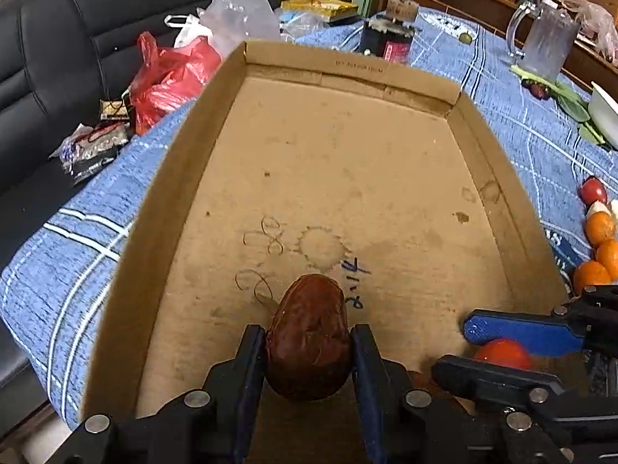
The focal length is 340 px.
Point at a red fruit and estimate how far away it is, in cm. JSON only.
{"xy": [594, 190], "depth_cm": 24.1}
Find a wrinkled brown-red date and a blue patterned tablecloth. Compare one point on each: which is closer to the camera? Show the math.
Wrinkled brown-red date: pixel (309, 337), depth ≈ 10.2 cm
Blue patterned tablecloth: pixel (515, 144), depth ≈ 29.2 cm
Comparison: 10.2 < 29.2
Closer: wrinkled brown-red date
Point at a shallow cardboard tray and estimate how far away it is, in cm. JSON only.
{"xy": [192, 160], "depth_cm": 17.4}
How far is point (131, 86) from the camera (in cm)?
59.5
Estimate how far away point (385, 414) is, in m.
0.07
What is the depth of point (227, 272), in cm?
15.6
